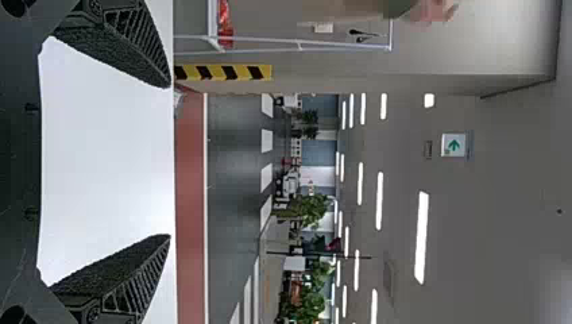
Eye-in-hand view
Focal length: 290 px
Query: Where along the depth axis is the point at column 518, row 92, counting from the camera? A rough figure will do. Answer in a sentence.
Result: That's 2.2 m.
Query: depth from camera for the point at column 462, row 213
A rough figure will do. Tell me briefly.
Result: Around 3.0 m.
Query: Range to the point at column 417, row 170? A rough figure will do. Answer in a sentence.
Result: That's 4.3 m.
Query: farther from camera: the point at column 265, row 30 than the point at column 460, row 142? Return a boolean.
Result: false
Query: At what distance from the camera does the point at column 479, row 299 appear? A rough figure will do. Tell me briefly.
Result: Looks like 2.7 m.
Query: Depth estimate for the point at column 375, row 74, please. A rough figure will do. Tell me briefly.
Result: Estimated at 2.0 m.
